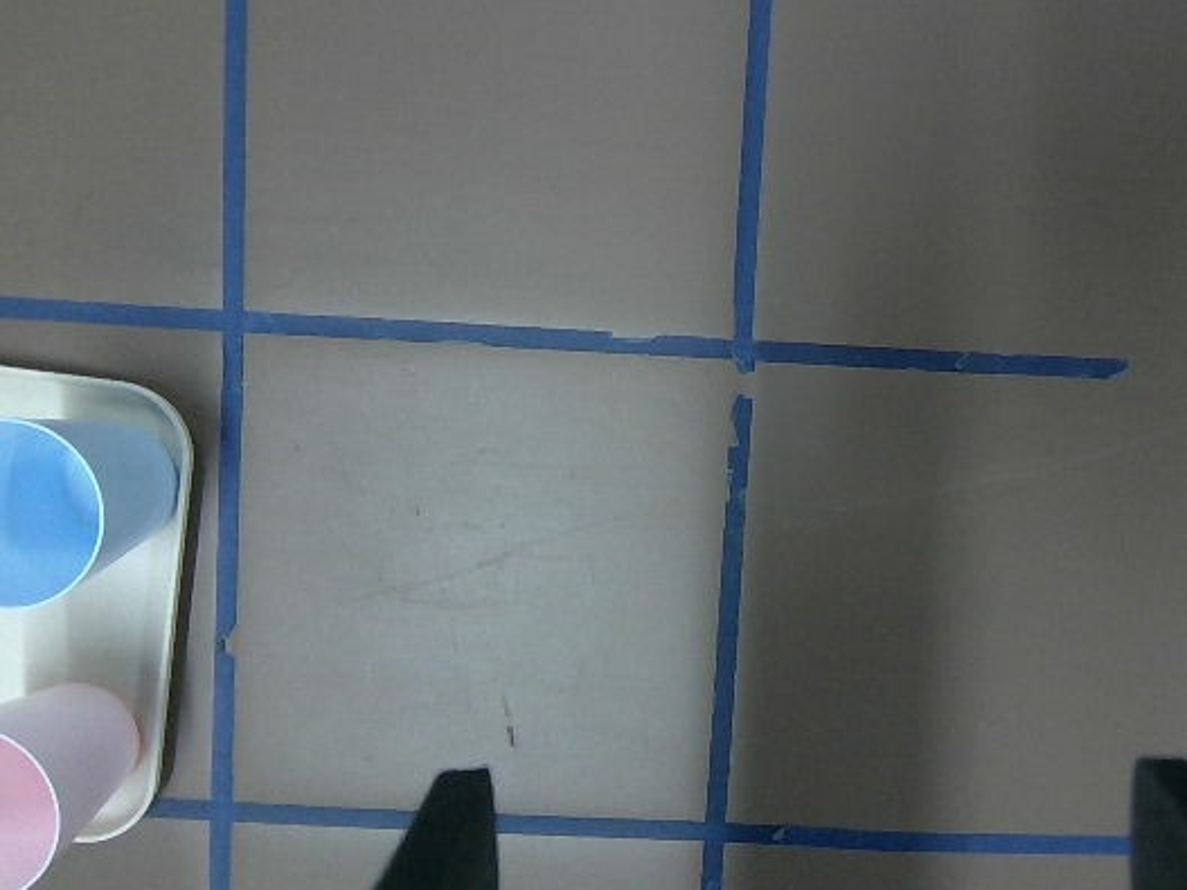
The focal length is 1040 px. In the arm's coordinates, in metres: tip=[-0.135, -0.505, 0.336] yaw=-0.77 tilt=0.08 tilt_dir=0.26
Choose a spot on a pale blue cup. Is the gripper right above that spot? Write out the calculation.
Pale blue cup: pixel (52, 519)
Where the gripper would land: (729, 499)
Gap right in the picture ~ -0.310 m
Gap up in the picture ~ 0.000 m
Picture right, in the arm's axes = (cos(yaw), sin(yaw)) = (cos(-0.77), sin(-0.77)) = (0.718, -0.696)
Picture up, in the arm's axes = (-sin(yaw), cos(yaw)) = (0.696, 0.718)
Move = gap right * picture right + gap up * picture up = -0.310 * (0.718, -0.696) + 0.000 * (0.696, 0.718) = (-0.223, 0.216) m
New position = tip + move = (-0.135, -0.505) + (-0.223, 0.216) = (-0.358, -0.289) m
Distance to move = sqrt((-0.223)**2 + 0.216**2) = 0.310 m
Lined up (within 0.02 m)? 0.310 >= 0.02, so no
